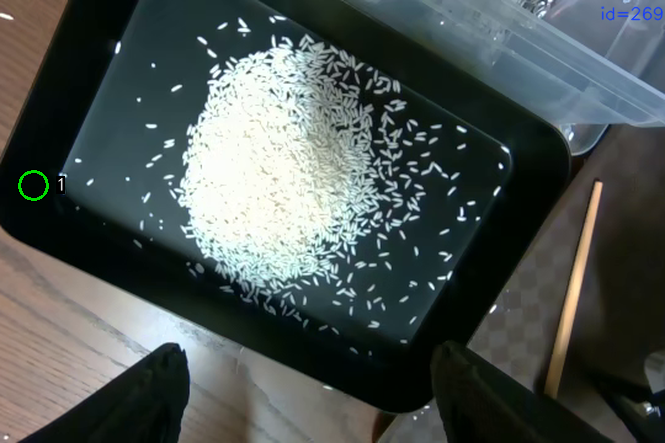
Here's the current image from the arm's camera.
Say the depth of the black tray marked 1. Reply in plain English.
22.8 centimeters or so.
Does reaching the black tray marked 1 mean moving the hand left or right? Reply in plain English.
Left, that's it.
